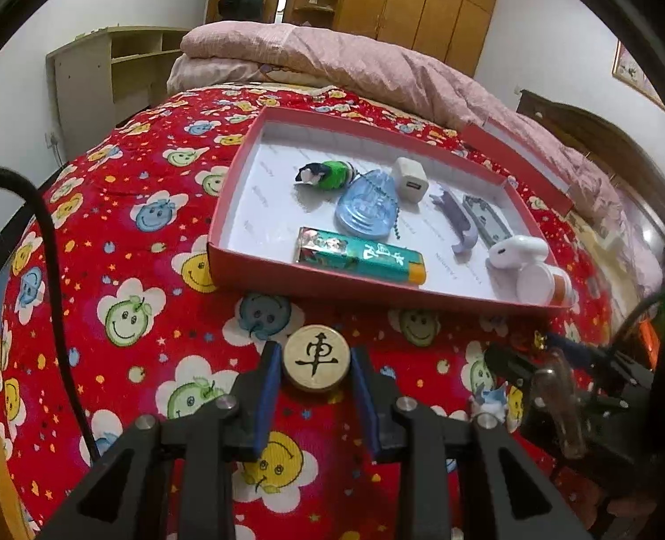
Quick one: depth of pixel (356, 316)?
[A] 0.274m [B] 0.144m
[B] 0.144m
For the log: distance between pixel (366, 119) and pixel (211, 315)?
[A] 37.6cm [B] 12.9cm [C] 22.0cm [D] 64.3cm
[A] 37.6cm
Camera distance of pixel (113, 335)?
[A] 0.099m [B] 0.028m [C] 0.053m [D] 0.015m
[A] 0.099m
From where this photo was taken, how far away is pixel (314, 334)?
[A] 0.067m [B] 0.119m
[B] 0.119m
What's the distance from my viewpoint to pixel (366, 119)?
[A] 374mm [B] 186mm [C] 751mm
[A] 374mm
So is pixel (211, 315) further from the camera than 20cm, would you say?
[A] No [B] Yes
[A] No
